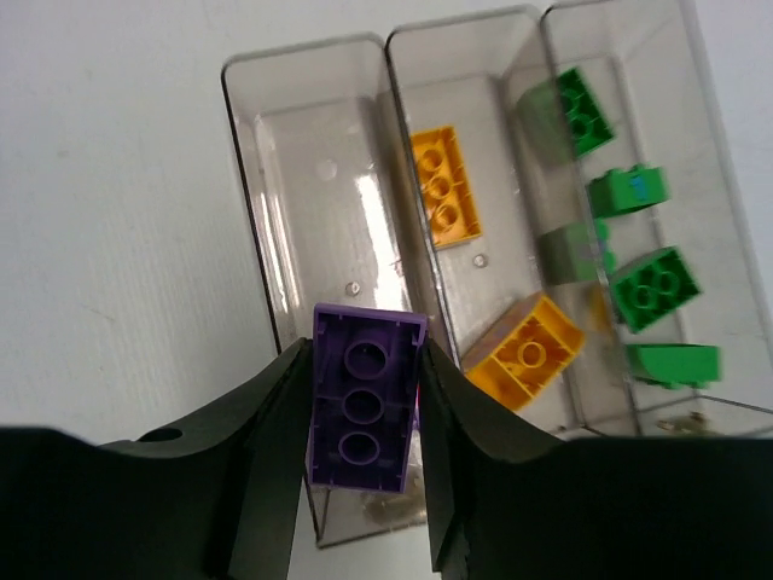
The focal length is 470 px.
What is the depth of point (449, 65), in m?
0.269
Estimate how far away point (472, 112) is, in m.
0.287
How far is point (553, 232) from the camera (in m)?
0.271
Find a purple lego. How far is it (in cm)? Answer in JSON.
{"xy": [366, 349], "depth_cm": 14.2}
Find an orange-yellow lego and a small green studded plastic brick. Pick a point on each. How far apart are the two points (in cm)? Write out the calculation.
Orange-yellow lego: pixel (449, 202), depth ≈ 27.0 cm
Small green studded plastic brick: pixel (656, 283), depth ≈ 26.6 cm
Gap in the image plane ≈ 12.6 cm
Depth gap = 27.0 - 26.6 = 0.4 cm
Total distance = √(gap in the image plane² + depth gap²) = √(12.6² + 0.4²) = 12.6 cm
